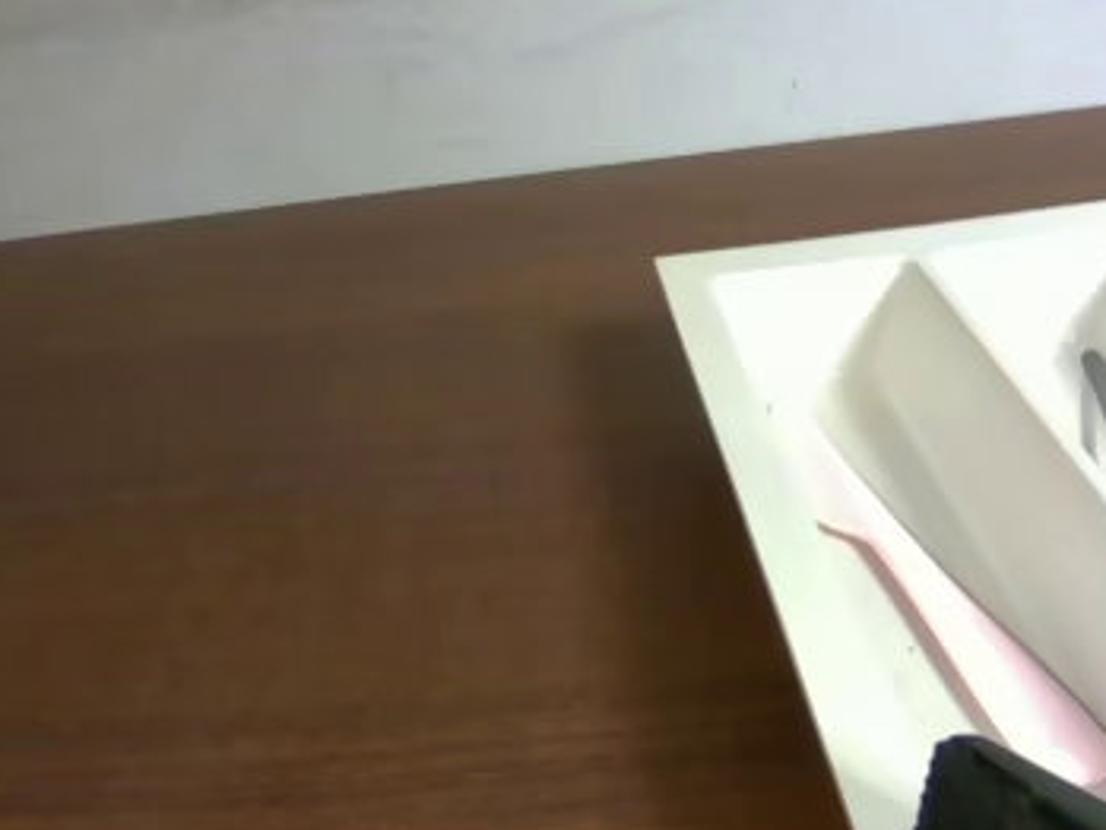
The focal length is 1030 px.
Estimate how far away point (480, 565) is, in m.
0.350
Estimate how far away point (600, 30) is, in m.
0.561
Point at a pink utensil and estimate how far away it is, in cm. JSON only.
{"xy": [1031, 711], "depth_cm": 27.1}
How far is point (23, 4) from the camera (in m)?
0.561
